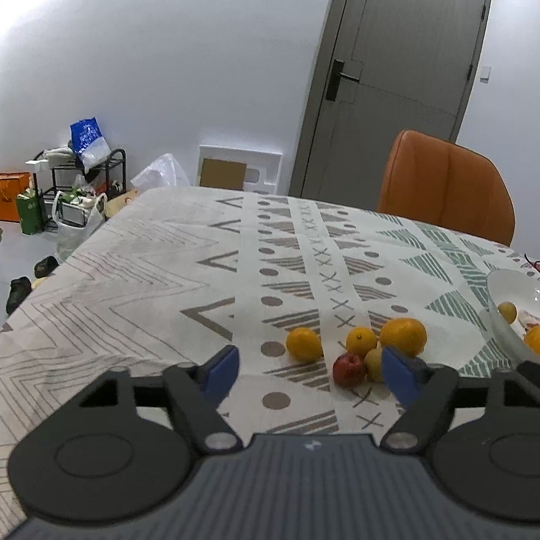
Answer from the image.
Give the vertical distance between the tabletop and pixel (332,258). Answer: It's 0.0cm up.
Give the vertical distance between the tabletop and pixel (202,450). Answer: It's 10.8cm up.
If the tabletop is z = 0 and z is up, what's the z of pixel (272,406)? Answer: Its height is 0.0cm.
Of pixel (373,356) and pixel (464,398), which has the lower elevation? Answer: It's pixel (373,356).
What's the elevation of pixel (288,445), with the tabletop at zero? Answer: It's 11.2cm up.
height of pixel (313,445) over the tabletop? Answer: It's 11.3cm up.
